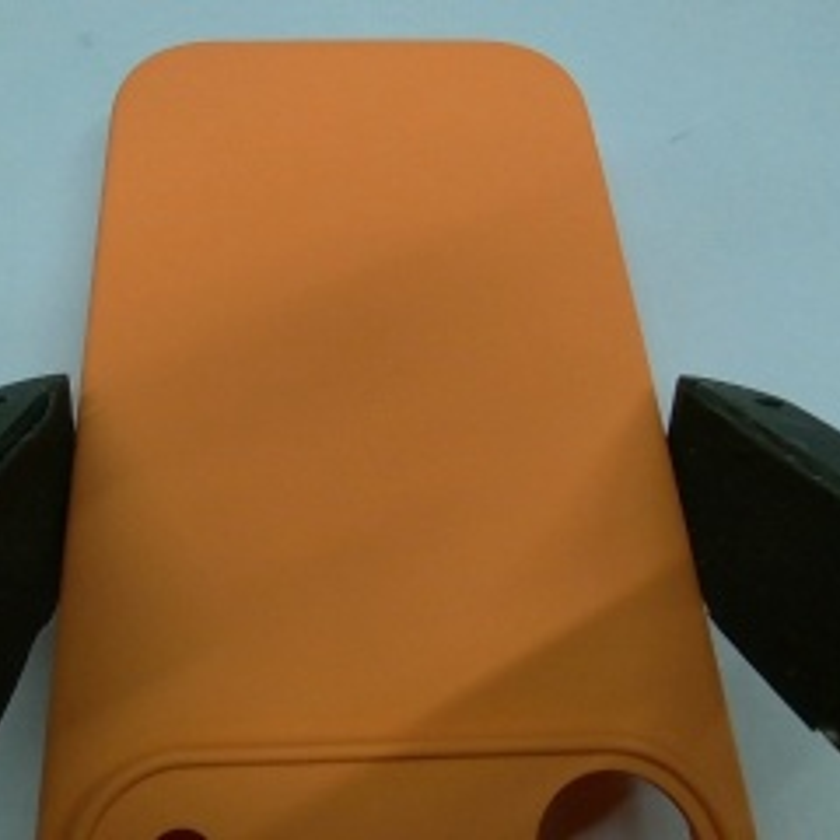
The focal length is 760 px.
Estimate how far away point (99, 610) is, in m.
0.080
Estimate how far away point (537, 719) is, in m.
0.076
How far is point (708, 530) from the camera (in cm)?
8.7
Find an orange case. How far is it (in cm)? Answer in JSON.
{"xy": [386, 631], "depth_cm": 8.0}
